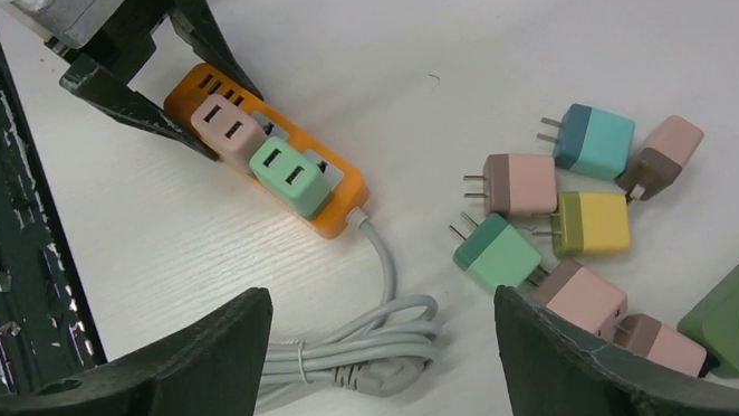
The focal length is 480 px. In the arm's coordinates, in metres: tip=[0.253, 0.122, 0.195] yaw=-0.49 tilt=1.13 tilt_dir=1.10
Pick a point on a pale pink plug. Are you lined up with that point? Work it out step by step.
Pale pink plug: at (576, 294)
Spot straight below the gripper: (393, 327)
Error right in the image ~ 0.114 m
Error up in the image ~ 0.019 m
Image right, in the arm's axes = (cos(yaw), sin(yaw)) = (cos(-0.49), sin(-0.49)) = (0.882, -0.471)
Image up, in the arm's axes = (-sin(yaw), cos(yaw)) = (0.471, 0.882)
Move = error right * image right + error up * image up = 0.114 * (0.882, -0.471) + 0.019 * (0.471, 0.882) = (0.109, -0.037) m
New position = tip + move = (0.253, 0.122) + (0.109, -0.037) = (0.362, 0.085) m
Length of the move = sqrt(0.109**2 + (-0.037)**2) = 0.115 m
Lined up (within 0.02 m)? 0.115 >= 0.02, so no
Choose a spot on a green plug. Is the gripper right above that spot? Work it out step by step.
Green plug: at (284, 169)
Spot straight below the gripper: (393, 327)
Error right in the image ~ -0.062 m
Error up in the image ~ 0.088 m
Image right, in the arm's axes = (cos(yaw), sin(yaw)) = (cos(-0.49), sin(-0.49)) = (0.882, -0.471)
Image up, in the arm's axes = (-sin(yaw), cos(yaw)) = (0.471, 0.882)
Move = error right * image right + error up * image up = -0.062 * (0.882, -0.471) + 0.088 * (0.471, 0.882) = (-0.013, 0.107) m
New position = tip + move = (0.253, 0.122) + (-0.013, 0.107) = (0.240, 0.229) m
Length of the move = sqrt((-0.013)**2 + 0.107**2) = 0.108 m
Lined up (within 0.02 m)? 0.108 >= 0.02, so no
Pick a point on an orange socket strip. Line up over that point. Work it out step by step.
Orange socket strip: at (204, 82)
Spot straight below the gripper: (393, 327)
Error right in the image ~ -0.137 m
Error up in the image ~ 0.178 m
Image right, in the arm's axes = (cos(yaw), sin(yaw)) = (cos(-0.49), sin(-0.49)) = (0.882, -0.471)
Image up, in the arm's axes = (-sin(yaw), cos(yaw)) = (0.471, 0.882)
Move = error right * image right + error up * image up = -0.137 * (0.882, -0.471) + 0.178 * (0.471, 0.882) = (-0.037, 0.222) m
New position = tip + move = (0.253, 0.122) + (-0.037, 0.222) = (0.216, 0.344) m
Length of the move = sqrt((-0.037)**2 + 0.222**2) = 0.225 m
Lined up to begin with (within 0.02 m)? 0.225 >= 0.02, so no
